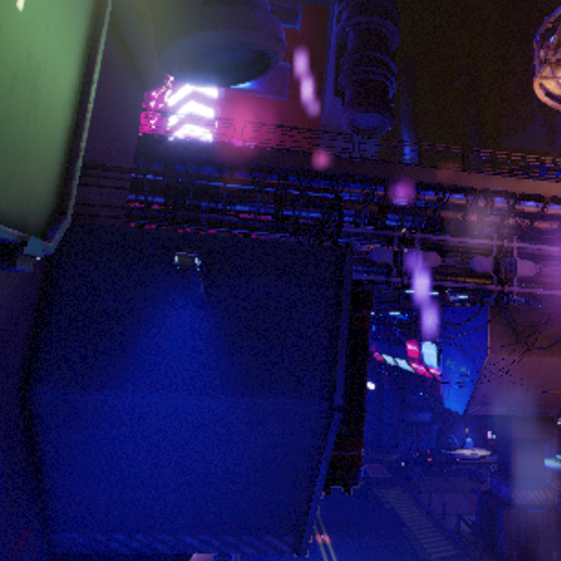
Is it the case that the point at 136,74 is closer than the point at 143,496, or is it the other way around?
the point at 143,496

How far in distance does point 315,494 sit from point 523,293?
845 inches

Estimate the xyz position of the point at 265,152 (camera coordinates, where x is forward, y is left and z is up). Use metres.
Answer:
(25.41, 0.55, 5.76)

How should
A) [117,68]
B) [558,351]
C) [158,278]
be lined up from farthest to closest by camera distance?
[558,351] > [117,68] > [158,278]

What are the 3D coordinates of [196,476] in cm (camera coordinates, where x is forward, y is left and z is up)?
(1180, 141, -339)

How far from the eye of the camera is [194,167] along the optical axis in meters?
26.4

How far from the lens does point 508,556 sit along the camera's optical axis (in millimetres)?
33373

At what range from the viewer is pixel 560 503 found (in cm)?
4575

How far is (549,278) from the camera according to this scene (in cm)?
2824

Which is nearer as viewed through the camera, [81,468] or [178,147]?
[81,468]

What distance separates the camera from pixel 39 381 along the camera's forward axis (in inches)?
405

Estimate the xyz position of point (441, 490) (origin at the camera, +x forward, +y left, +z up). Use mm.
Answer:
(47359, -12713, -15613)

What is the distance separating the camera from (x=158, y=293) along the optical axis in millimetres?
10425

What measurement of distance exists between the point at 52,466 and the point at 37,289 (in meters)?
3.43

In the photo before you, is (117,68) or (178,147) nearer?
(117,68)

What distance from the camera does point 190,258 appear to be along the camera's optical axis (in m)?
7.25

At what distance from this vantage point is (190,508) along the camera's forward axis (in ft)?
41.0

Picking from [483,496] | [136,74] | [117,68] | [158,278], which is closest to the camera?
[158,278]

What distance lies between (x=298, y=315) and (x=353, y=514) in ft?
114

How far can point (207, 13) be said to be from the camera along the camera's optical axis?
1050 cm

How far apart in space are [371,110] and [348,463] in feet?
166

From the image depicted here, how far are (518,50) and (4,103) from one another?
77832mm

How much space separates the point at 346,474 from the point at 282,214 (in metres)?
16.5
